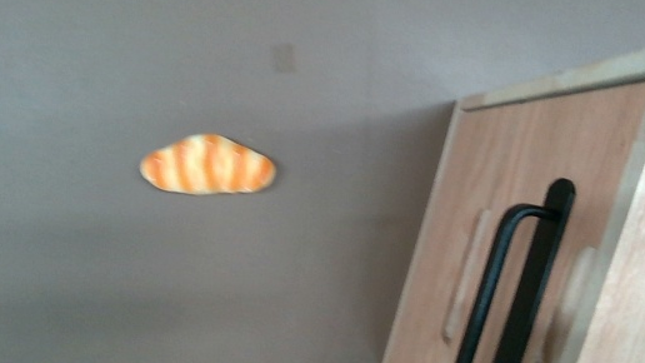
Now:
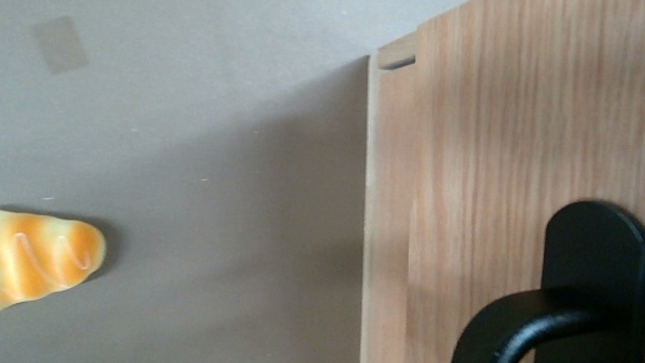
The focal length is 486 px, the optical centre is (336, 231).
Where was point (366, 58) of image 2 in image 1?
[454, 102]
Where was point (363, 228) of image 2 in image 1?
[426, 208]
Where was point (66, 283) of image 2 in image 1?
[250, 188]
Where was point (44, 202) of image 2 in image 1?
[249, 141]
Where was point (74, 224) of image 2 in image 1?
[262, 157]
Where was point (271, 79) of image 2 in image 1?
[393, 102]
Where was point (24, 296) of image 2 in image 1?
[228, 188]
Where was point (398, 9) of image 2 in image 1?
[483, 76]
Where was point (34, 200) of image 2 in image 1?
[244, 139]
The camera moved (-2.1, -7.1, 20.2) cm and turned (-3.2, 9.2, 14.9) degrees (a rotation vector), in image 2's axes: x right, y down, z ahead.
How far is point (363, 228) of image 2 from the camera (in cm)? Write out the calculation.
Match in image 1: (426, 208)
Lens distortion: small
With the camera's turn undone = (426, 208) rotated by (3.2, -9.2, -14.9) degrees = (336, 169)
Parallax in y = 169 - 228 = -59 px
Pixels from centre = 169 - 231 = -62 px
Depth = (focal length * move down - pixels from centre * move ahead) / parallax = (486 * (-7.1) - (-62) * 20.2) / (-59) = (-3450.6 - (-1252.4)) / (-59) = -2198.2 / (-59) = 37.3 cm
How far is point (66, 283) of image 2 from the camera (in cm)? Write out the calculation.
Match in image 1: (250, 188)
Lens distortion: small
With the camera's turn undone = (250, 188) rotated by (3.2, -9.2, -14.9) degrees = (154, 193)
Parallax in y = 193 - 283 = -90 px
Pixels from centre = 193 - 231 = -38 px
Depth = (focal length * move down - pixels from centre * move ahead) / parallax = (486 * (-7.1) - (-38) * 20.2) / (-90) = (-3450.6 - (-767.6)) / (-90) = -2683 / (-90) = 29.8 cm
